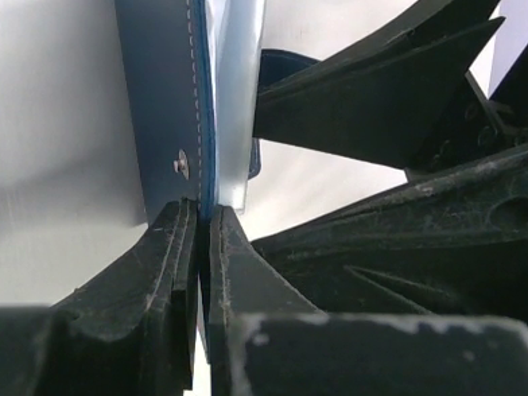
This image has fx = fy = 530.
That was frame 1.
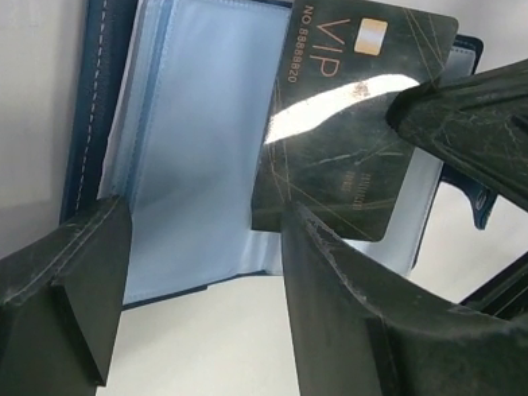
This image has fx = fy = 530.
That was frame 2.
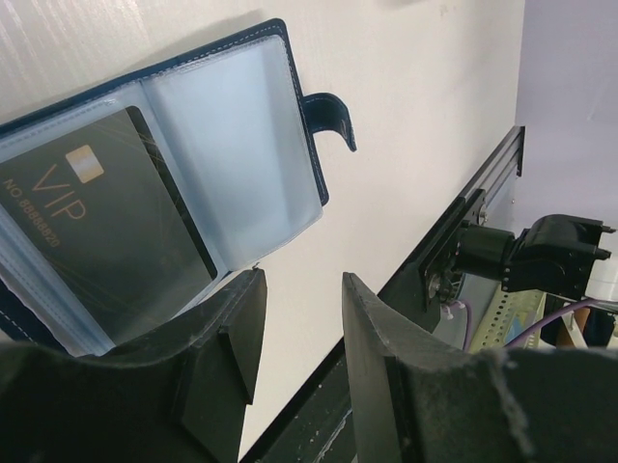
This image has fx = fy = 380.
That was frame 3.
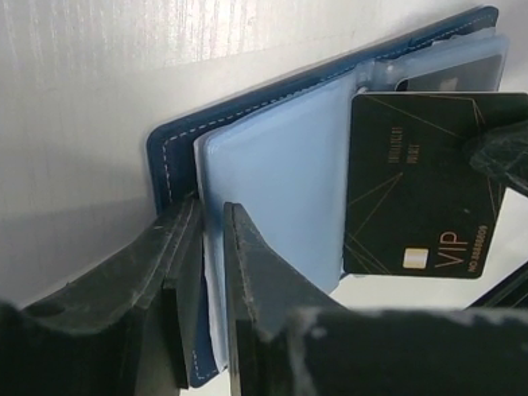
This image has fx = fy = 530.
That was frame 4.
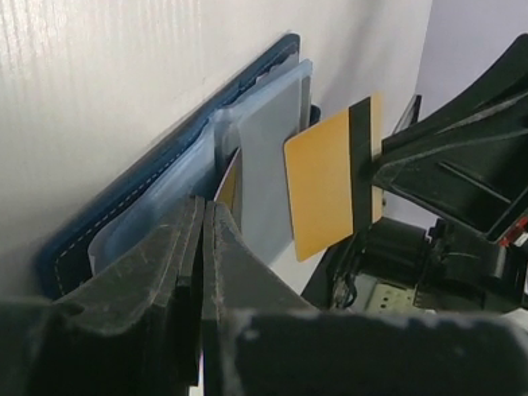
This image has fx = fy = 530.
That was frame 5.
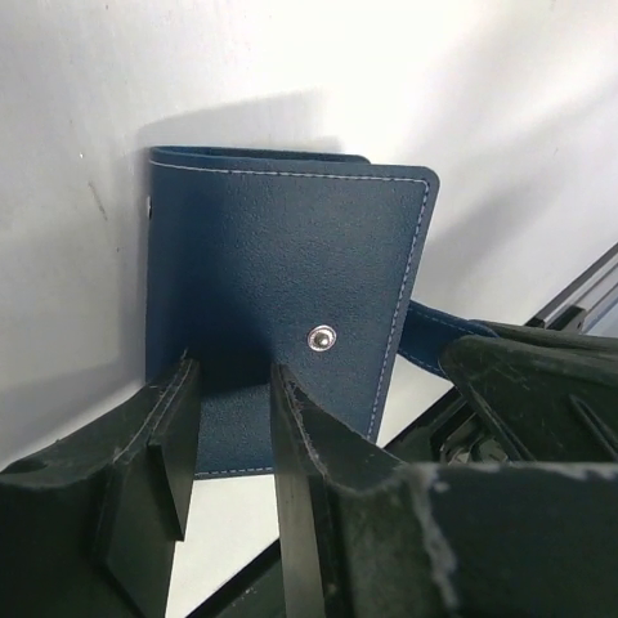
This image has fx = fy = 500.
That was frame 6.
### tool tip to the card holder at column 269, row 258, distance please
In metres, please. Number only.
0.034

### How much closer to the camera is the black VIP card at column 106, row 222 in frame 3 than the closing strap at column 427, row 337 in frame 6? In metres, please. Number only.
0.036

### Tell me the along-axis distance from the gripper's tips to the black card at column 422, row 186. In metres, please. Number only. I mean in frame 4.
0.028

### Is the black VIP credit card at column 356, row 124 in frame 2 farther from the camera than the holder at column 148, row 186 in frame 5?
Yes

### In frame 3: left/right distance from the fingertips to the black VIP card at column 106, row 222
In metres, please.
left: 0.071

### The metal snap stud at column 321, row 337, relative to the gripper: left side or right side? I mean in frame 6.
right

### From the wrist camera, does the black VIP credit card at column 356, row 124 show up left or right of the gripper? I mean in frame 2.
right

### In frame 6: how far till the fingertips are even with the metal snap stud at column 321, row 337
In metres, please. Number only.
0.009

